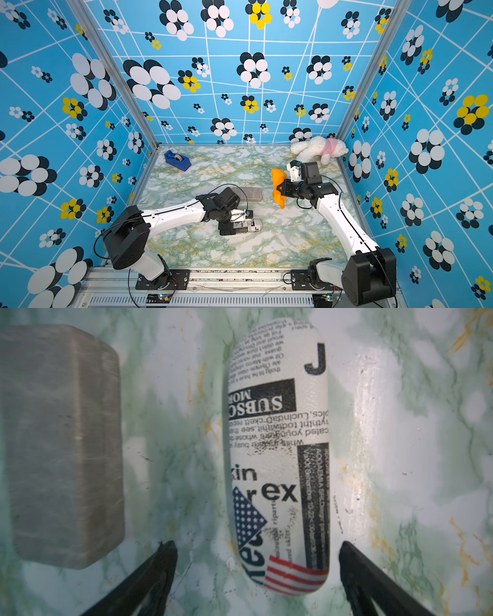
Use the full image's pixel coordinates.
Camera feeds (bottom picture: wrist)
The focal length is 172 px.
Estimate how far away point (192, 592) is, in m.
0.15
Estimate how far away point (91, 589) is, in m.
0.17
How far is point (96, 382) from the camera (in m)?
0.13
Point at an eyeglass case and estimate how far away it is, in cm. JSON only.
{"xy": [279, 457], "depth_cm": 9.4}
